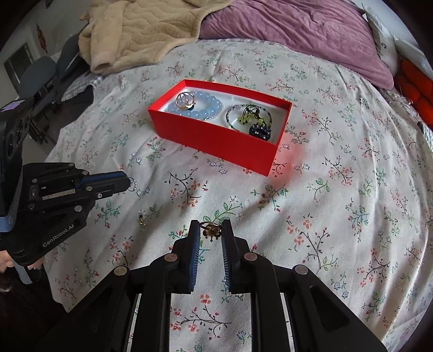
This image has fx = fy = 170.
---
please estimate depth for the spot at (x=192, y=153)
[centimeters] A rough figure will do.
23 centimeters
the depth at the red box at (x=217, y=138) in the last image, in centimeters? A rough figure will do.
19 centimeters
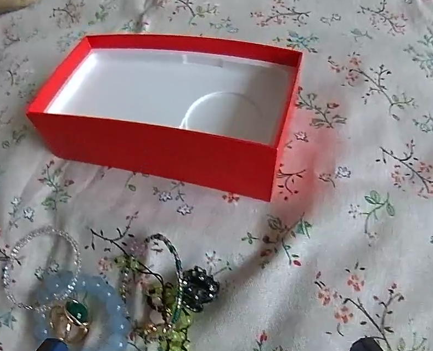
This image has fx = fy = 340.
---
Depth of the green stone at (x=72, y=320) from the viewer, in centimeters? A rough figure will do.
19 centimeters
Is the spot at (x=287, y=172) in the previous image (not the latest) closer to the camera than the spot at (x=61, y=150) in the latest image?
Yes
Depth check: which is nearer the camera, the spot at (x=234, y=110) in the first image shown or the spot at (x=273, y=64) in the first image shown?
The spot at (x=234, y=110) in the first image shown
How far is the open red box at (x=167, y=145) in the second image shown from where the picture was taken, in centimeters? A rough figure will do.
21 centimeters
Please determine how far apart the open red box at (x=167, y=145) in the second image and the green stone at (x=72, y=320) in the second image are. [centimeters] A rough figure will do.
13 centimeters
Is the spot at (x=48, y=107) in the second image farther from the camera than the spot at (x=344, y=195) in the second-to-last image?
Yes
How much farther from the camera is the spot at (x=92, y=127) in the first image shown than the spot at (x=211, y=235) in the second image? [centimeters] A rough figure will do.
12 centimeters
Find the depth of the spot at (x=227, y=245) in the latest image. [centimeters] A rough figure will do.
21 centimeters
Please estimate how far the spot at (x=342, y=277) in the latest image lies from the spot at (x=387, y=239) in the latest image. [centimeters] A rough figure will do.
4 centimeters
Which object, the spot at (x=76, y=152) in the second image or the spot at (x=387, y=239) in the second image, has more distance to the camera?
The spot at (x=76, y=152) in the second image
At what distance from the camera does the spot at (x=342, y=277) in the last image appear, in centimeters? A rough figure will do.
18 centimeters
